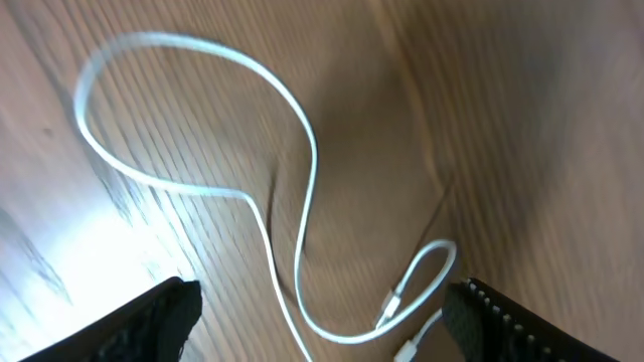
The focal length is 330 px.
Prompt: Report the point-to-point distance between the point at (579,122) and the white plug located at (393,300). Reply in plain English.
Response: Straight-line distance, the point at (579,122) to the white plug located at (393,300): 19.6 cm.

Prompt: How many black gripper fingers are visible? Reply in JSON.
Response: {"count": 2}

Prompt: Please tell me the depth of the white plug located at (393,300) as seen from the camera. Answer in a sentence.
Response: The distance between the camera and the white plug located at (393,300) comes out to 23.4 cm.

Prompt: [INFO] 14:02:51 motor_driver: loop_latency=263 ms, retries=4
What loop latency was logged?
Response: 263 ms

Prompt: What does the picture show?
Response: It shows a white cable lying on a wooden surface, seen from above between two black gripper fingers.

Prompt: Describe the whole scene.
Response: A thin white cable lies in loose curves on a brown wooden surface, with white connectors near the lower right. Two black gripper fingers reach in from the bottom edge. Bright light reflects off the wood at the lower left.

